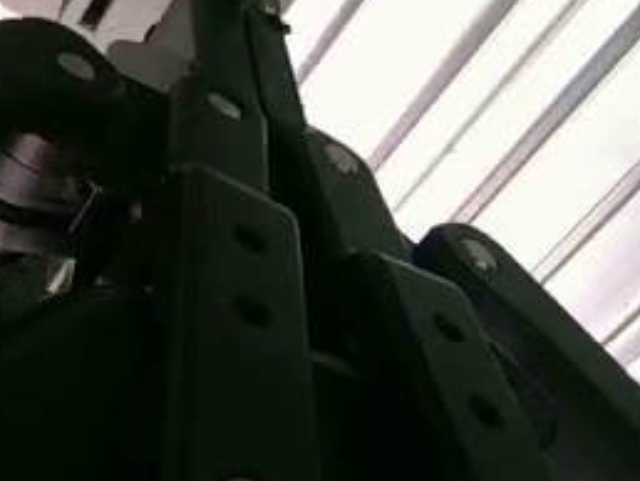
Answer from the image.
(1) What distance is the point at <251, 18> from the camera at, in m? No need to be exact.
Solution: About 0.16 m.
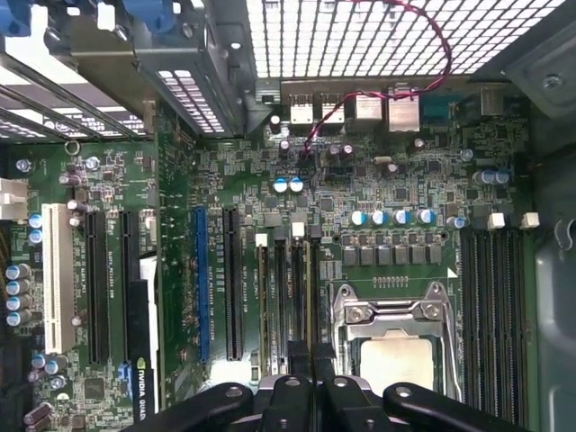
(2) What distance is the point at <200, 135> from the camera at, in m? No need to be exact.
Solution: About 0.21 m.
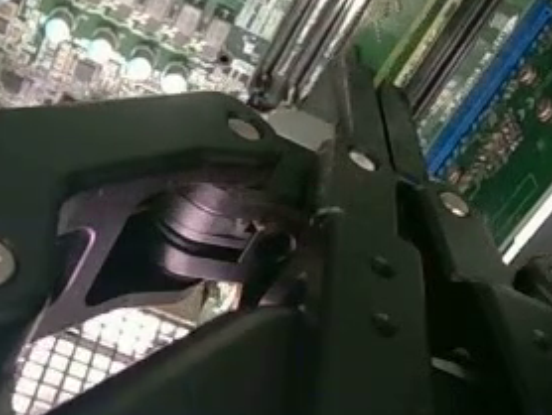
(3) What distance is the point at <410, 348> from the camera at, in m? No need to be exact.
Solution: About 0.08 m.
